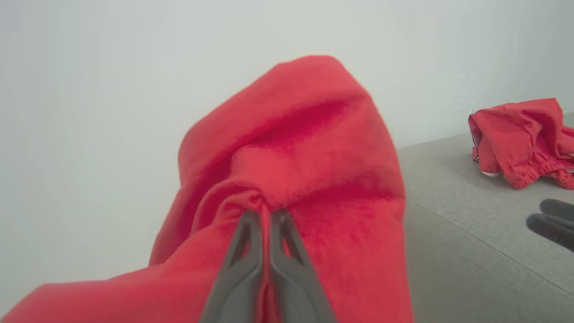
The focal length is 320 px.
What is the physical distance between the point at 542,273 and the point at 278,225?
1.465 ft

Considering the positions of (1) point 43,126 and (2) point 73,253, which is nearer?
(1) point 43,126

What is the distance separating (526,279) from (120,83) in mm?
675

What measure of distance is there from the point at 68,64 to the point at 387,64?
67.8 centimetres

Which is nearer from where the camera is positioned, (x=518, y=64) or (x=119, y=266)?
(x=119, y=266)

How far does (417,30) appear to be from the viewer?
0.807 metres

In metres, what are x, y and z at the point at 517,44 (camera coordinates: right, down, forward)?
(0.709, -0.362, 1.012)

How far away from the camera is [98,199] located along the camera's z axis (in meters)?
0.588

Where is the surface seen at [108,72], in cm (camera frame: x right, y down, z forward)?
(-30.0, -15.1, 52.7)

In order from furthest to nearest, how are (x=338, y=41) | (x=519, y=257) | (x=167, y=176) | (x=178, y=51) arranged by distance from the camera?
(x=338, y=41)
(x=167, y=176)
(x=178, y=51)
(x=519, y=257)

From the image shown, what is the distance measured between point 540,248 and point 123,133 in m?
0.676

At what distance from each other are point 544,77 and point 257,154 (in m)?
1.452

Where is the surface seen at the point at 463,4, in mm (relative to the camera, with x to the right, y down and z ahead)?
(443, -394, 833)

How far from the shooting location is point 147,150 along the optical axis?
0.604m

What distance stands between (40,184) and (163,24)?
35.6cm

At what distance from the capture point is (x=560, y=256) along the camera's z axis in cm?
38.9

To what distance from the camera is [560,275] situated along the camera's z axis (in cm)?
37.2

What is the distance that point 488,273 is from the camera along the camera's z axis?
0.424 meters

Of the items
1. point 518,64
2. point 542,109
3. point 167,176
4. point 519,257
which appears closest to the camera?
point 519,257

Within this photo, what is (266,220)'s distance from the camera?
9.9cm

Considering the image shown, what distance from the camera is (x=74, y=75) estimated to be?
1.652 ft

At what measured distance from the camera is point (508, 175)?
1.655 ft

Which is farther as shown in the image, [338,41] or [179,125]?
[338,41]
